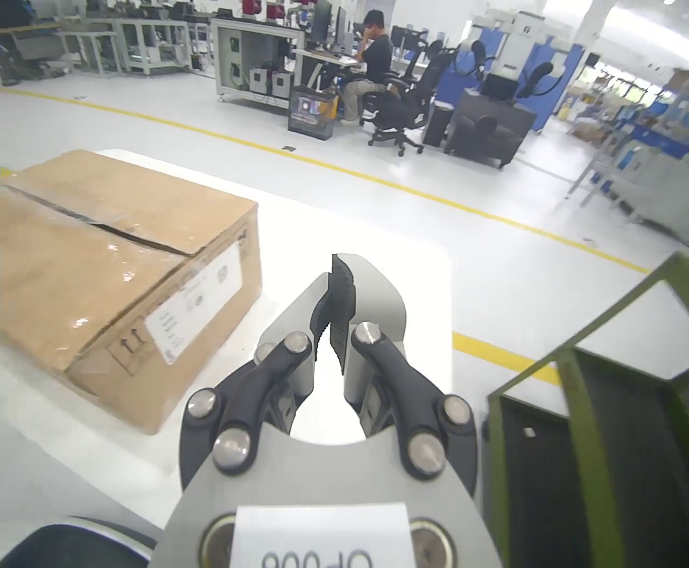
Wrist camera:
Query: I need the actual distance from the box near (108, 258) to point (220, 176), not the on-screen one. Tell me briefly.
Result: About 1.95 metres, straight-line.
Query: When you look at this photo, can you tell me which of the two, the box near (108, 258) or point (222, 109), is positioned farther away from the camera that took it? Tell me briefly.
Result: Looks like point (222, 109).
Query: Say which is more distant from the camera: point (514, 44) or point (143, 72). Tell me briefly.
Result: Point (143, 72), I'd say.
